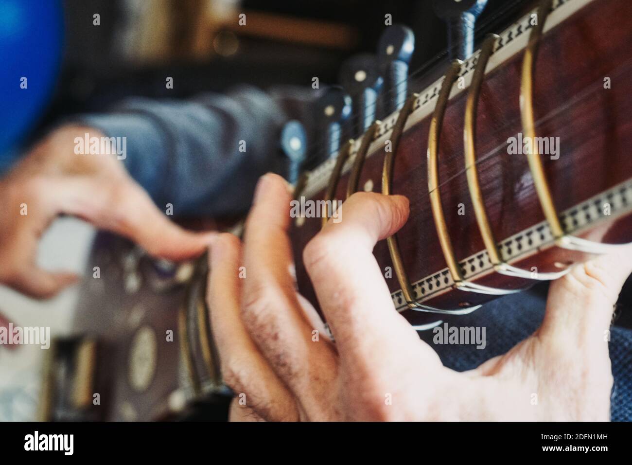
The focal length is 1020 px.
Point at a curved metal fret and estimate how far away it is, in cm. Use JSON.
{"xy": [474, 172], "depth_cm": 36.1}
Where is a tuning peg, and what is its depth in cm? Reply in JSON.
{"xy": [395, 64], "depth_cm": 45.1}
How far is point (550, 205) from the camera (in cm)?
33.8
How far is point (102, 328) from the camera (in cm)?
66.6
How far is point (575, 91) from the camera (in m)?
0.342
